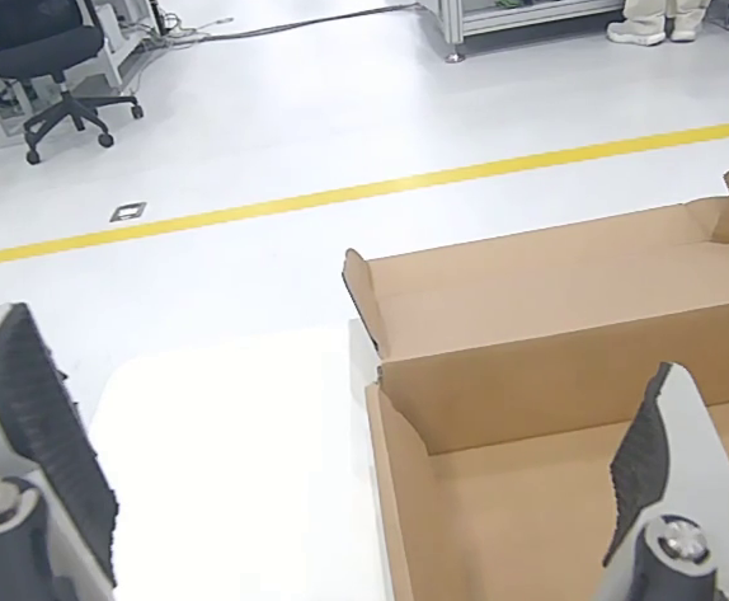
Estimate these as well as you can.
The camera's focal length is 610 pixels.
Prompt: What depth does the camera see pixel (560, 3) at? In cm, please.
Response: 295.9 cm

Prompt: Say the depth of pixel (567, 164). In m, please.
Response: 2.051 m

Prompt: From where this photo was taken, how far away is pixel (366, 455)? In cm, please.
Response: 38.8 cm

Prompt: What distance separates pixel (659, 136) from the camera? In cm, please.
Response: 213.9 cm

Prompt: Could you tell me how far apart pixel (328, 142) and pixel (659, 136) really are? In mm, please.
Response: 1223 mm

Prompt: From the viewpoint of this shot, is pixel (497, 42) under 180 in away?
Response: yes

